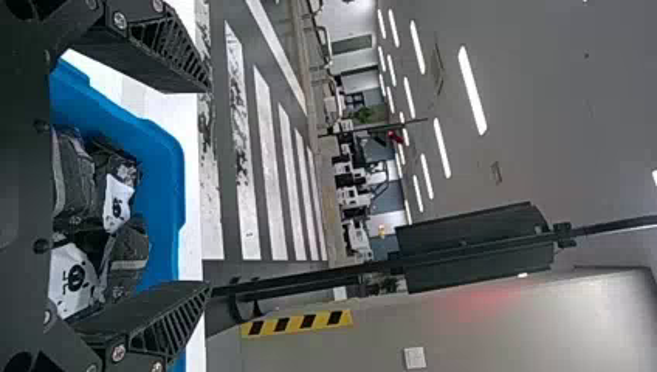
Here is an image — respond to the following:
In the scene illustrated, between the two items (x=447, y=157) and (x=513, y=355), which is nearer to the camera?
(x=513, y=355)

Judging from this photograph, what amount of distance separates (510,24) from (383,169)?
579.7 centimetres

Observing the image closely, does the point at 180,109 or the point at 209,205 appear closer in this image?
the point at 180,109

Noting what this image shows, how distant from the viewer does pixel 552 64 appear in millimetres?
2819

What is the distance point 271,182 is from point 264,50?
196.7 cm

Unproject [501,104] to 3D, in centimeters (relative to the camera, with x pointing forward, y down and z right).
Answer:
(389.6, -93.1, 194.9)

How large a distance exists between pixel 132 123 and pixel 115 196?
8.7 cm

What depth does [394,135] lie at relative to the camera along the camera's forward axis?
873.0 centimetres

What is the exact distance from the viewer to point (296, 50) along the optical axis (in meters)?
7.426

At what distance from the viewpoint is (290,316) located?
94.13 inches

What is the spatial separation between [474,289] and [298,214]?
2904mm

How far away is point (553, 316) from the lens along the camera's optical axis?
2.134m

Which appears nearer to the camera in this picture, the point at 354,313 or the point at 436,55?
the point at 354,313

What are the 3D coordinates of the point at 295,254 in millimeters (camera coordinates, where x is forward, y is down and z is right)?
(4267, 893, -489)

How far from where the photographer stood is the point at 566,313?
2.126 meters

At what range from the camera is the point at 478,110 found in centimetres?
448.5

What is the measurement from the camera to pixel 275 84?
4.838 meters

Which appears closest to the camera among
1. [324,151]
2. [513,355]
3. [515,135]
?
[513,355]

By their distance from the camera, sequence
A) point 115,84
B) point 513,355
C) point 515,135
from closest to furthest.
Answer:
1. point 115,84
2. point 513,355
3. point 515,135

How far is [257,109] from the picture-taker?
3.803 m

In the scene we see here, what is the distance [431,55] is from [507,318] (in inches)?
206.95

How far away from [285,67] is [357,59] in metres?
3.592

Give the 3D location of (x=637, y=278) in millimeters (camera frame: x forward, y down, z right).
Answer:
(2115, 594, 1923)
